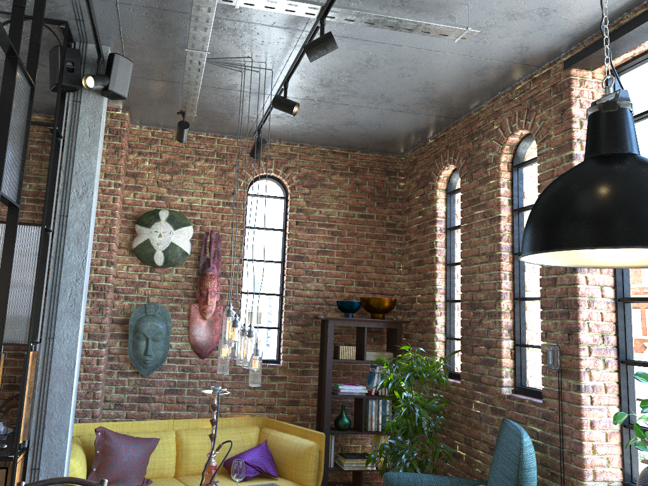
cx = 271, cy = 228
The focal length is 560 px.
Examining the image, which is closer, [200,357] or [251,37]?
[251,37]

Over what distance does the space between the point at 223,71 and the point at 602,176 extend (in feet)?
9.35

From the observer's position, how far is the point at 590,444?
3.01 metres

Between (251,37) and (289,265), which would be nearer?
(251,37)

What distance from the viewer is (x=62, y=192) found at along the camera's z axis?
3438 mm

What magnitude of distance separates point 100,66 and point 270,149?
6.82 ft

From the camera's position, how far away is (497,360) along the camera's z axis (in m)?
3.81

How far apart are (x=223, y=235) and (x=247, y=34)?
2166 mm

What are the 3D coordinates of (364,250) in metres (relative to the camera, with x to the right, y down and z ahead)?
(0.90, 0.22, 5.38)

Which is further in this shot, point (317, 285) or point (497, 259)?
point (317, 285)

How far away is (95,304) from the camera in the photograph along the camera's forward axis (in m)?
4.48

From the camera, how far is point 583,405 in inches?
120

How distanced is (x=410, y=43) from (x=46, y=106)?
3106mm

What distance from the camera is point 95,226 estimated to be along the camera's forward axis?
4.57 meters

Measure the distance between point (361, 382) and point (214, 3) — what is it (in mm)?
3679

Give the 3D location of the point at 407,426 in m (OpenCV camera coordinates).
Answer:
(0.96, 1.39, 3.92)

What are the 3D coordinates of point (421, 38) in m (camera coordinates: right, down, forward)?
(0.89, -1.13, 3.32)

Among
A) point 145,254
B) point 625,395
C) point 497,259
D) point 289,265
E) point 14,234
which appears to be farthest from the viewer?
point 289,265

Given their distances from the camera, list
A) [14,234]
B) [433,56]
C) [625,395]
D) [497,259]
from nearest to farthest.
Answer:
[14,234]
[625,395]
[433,56]
[497,259]

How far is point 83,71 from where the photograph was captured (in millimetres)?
3563

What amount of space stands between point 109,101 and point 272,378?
2789mm

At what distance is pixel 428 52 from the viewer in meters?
3.48

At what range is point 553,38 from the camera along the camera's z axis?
3240mm
